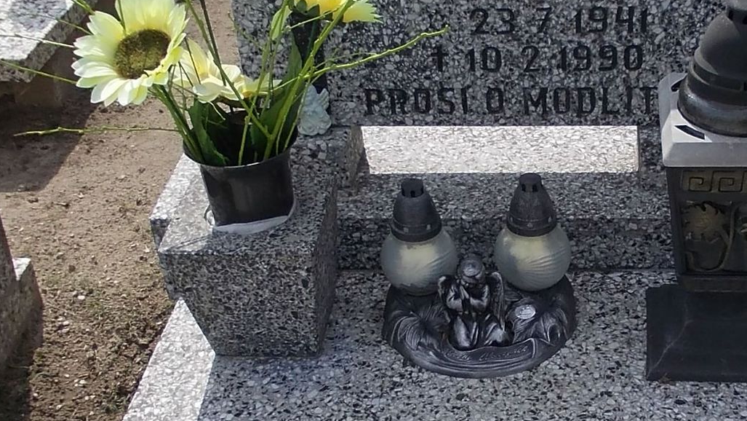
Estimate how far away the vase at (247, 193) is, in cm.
154.4
